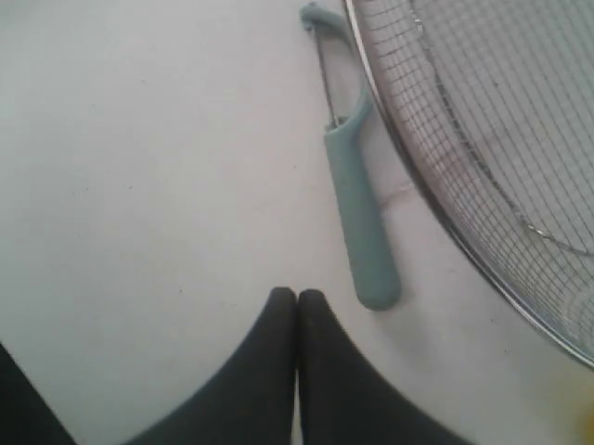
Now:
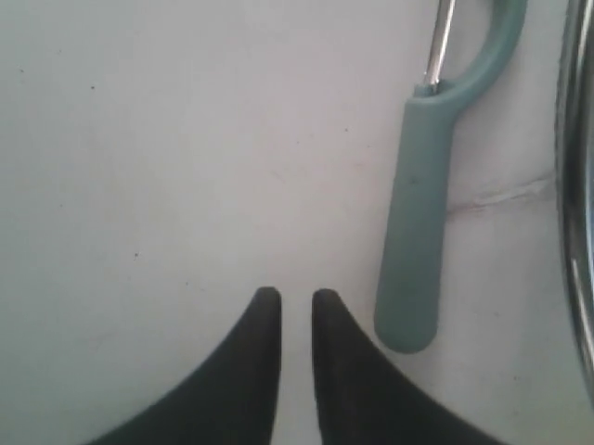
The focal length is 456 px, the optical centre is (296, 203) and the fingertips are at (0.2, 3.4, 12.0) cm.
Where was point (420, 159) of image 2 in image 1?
[341, 170]
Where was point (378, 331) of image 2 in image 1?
[361, 299]
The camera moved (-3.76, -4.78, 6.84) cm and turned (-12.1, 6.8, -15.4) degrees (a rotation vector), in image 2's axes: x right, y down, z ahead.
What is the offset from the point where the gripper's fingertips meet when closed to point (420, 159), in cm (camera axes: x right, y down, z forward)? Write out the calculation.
Same point in image 1: (341, 170)
Lens distortion: small
With the camera's turn undone = (341, 170) rotated by (12.1, -6.8, 15.4) degrees = (308, 78)
Disparity in x = 308 − 420 = -112 px
Pixels from centre = 308 − 296 = 12 px
Depth = (focal length × move right − pixels from centre × move ahead) / disparity = (456 × (-3.76) − 12 × 6.84) / (-112) = (-1714.56 − 82.08) / (-112) = -1796.64 / (-112) = 16.0 cm
Right of the camera = (x − centre x) × depth / focal length = (420 − 296) × 16.0 / 456 = 4.4 cm
Down from the camera = (y − centre y) × depth / focal length = (159 − 203) × 16.0 / 456 = -1.5 cm
From the fingertips = (right, down, depth) − fingertips = (4.4, -1.5, 16.0) − (0.2, 3.4, 12.0) = (4.2, -4.9, 4.0) cm
Between the fingers? no
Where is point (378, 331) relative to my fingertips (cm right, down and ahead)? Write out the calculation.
Same point in image 1: (361, 299)
Lens distortion: small
With the camera's turn undone = (361, 299) rotated by (12.1, -6.8, 15.4) degrees = (292, 208)
Disparity in y = 208 − 331 = -123 px
Pixels from centre = 208 − 203 = 5 px
Depth = (focal length × move down − pixels from centre × move ahead) / disparity = (456 × (-4.78) − 5 × 6.84) / (-123) = (-2179.68 − 34.2) / (-123) = -2213.88 / (-123) = 18.0 cm
Right of the camera = (x − centre x) × depth / focal length = (378 − 296) × 18.0 / 456 = 3.2 cm
Down from the camera = (y − centre y) × depth / focal length = (331 − 203) × 18.0 / 456 = 5.1 cm
From the fingertips = (right, down, depth) − fingertips = (3.2, 5.1, 18.0) − (0.2, 3.4, 12.0) = (3.0, 1.7, 6.0) cm
Between the fingers? no
